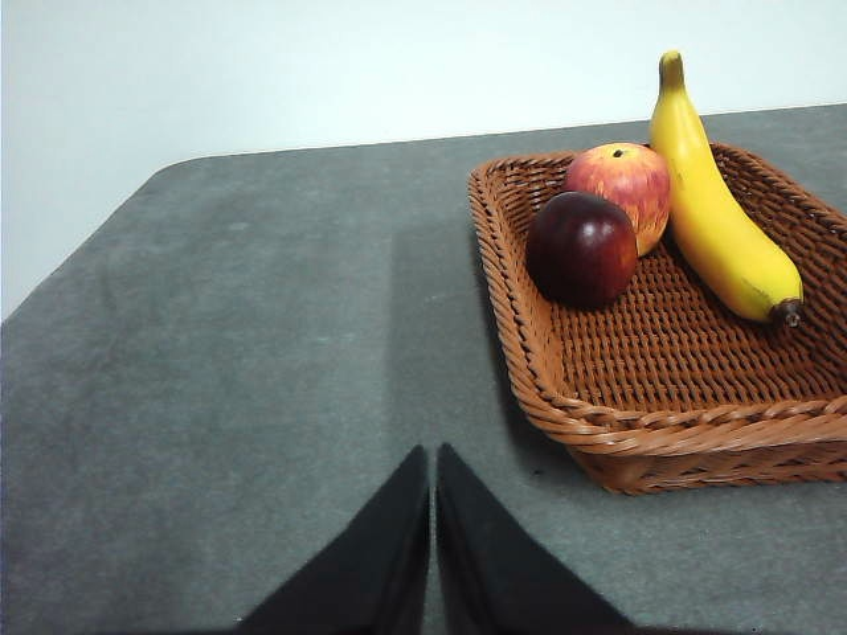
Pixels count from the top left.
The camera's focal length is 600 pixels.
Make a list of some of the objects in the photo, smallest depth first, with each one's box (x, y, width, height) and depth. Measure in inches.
brown wicker basket: [468, 144, 379, 349], 11.7 in
yellow banana: [650, 50, 153, 277], 12.5 in
dark purple fruit: [527, 192, 111, 116], 12.9 in
red apple: [565, 143, 105, 114], 14.3 in

